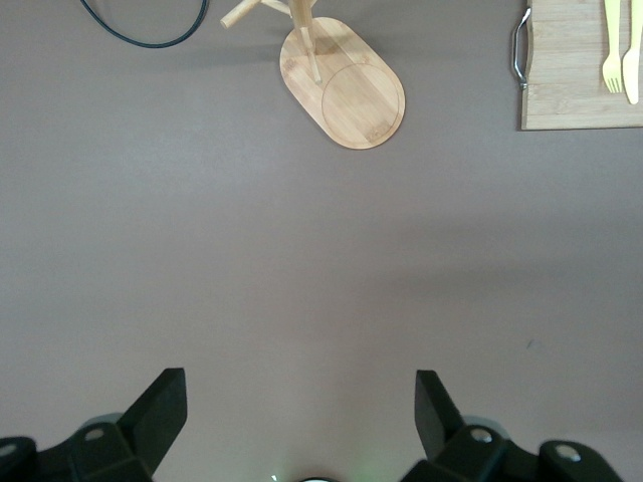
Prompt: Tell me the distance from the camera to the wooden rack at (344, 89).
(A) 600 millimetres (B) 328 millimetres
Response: A

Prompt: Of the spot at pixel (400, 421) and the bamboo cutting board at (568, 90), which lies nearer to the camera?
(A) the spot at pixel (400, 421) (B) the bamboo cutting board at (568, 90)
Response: B

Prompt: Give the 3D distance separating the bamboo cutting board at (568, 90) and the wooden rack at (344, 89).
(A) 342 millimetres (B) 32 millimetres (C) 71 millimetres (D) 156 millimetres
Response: A

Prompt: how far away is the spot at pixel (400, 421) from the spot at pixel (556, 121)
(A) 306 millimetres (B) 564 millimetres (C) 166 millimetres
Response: B

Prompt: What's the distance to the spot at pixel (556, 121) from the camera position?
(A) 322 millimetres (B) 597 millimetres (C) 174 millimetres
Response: B

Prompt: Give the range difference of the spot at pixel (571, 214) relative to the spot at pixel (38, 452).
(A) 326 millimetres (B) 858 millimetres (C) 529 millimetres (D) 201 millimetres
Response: C

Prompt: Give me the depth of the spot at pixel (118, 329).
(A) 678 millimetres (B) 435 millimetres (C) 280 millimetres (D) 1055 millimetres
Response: A

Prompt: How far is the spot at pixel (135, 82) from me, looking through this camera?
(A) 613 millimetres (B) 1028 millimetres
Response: A

